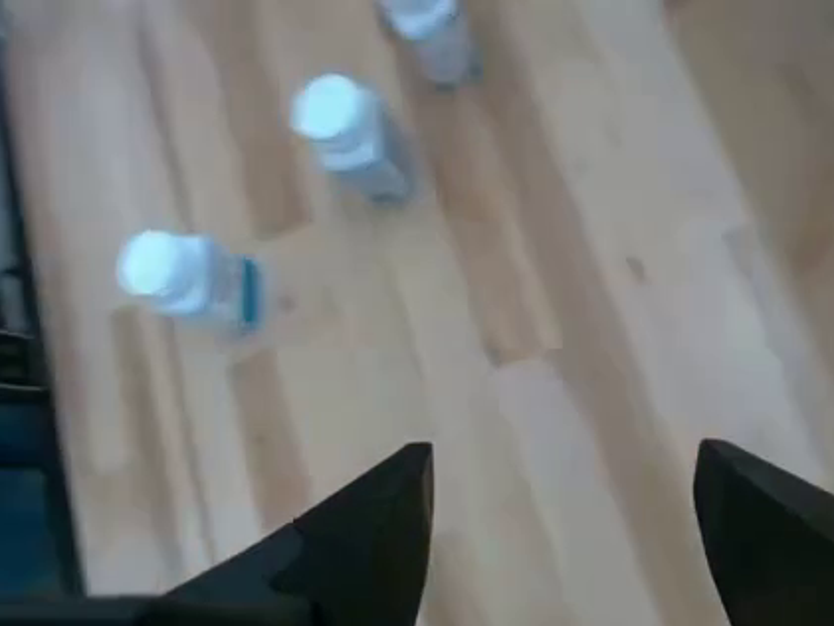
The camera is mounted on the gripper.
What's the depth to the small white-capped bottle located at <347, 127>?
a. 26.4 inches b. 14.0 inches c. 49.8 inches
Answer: b
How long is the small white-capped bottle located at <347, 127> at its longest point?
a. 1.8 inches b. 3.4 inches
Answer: b
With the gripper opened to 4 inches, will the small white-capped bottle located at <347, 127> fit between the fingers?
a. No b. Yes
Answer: b
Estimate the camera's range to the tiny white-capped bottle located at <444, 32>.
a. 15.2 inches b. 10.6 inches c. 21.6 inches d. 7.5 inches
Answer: a
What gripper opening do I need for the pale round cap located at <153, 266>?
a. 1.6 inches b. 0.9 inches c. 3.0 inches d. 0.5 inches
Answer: a
